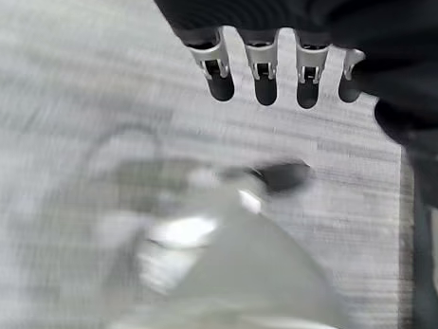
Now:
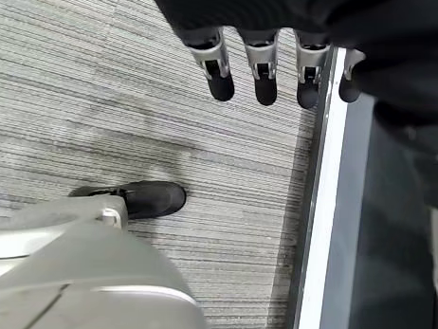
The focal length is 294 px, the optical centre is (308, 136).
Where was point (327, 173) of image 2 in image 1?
out of view
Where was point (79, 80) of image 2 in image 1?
hidden
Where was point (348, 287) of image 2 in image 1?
out of view
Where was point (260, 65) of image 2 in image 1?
on the gripper
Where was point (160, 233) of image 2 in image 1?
[302, 215]
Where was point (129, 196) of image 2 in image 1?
[281, 182]
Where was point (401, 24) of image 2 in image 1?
on the gripper
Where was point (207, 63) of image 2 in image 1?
on the gripper
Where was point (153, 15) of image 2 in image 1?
hidden
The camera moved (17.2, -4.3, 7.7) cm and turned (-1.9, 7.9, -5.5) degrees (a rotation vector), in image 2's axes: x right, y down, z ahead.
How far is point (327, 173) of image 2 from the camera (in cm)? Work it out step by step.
In image 1: out of view, so can't triangulate
Estimated depth ≈ 59.0 cm
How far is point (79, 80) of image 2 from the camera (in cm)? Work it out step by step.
In image 1: hidden, so can't triangulate
Estimated depth ≈ 54.7 cm
